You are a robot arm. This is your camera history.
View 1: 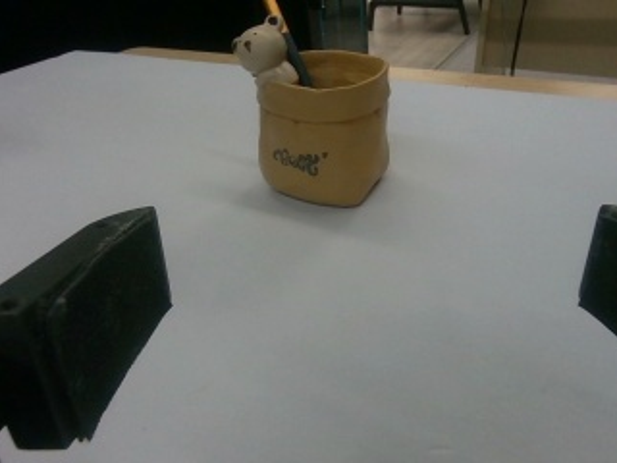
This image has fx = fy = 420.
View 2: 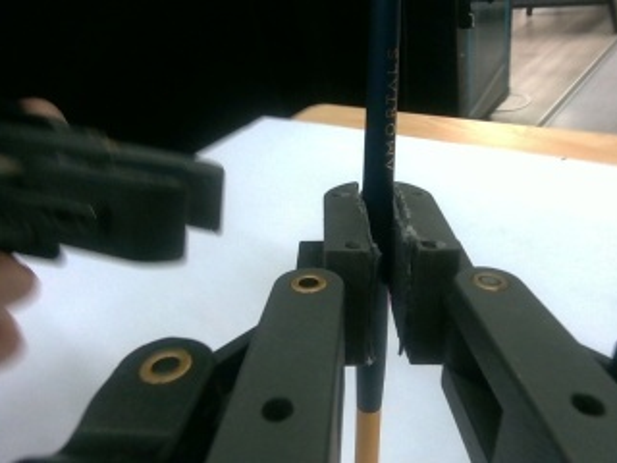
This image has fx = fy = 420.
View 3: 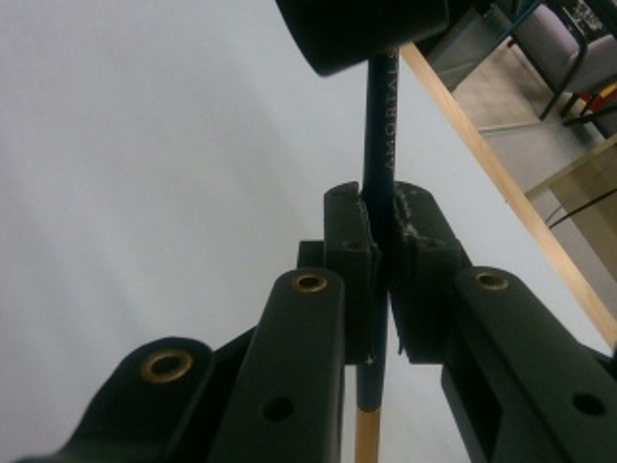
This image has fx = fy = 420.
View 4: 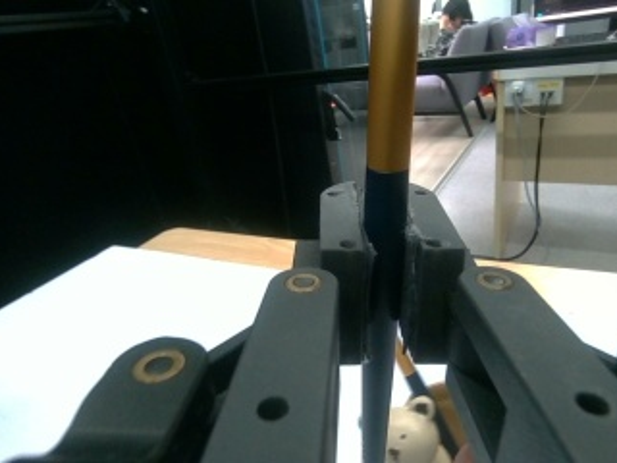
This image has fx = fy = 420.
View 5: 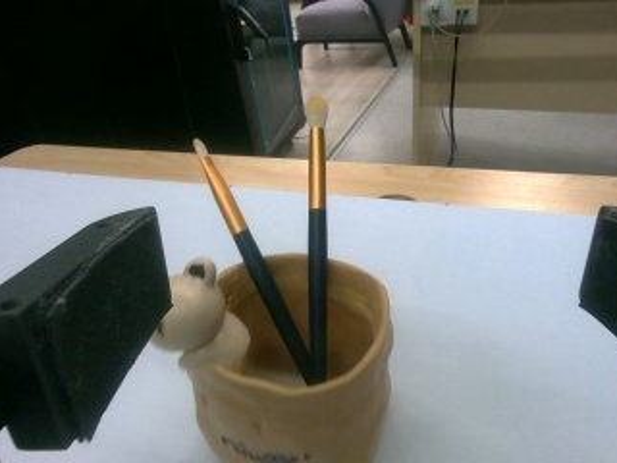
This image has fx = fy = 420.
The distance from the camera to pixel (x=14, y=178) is 48.5 centimeters.
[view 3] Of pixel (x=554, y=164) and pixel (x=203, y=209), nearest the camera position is pixel (x=203, y=209).
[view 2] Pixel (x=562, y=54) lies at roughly 241.4 centimeters from the camera.
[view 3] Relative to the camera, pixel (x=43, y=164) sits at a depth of 18.2 centimeters.
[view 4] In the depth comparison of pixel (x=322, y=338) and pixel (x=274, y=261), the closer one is pixel (x=322, y=338).
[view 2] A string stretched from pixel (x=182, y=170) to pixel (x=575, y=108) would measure 219.5 centimeters.
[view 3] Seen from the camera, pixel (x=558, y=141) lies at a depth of 285.4 centimeters.
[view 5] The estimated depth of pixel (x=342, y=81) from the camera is 293.6 centimeters.
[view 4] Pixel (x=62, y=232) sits 129.9 centimeters from the camera.
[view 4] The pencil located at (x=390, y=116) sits 8.2 centimeters from the camera.
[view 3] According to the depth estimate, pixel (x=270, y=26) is 32.4 centimeters from the camera.
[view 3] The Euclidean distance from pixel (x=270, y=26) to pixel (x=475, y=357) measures 32.0 centimeters.
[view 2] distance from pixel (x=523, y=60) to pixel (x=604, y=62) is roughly 44.9 centimeters
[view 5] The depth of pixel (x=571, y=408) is 18.5 centimeters.
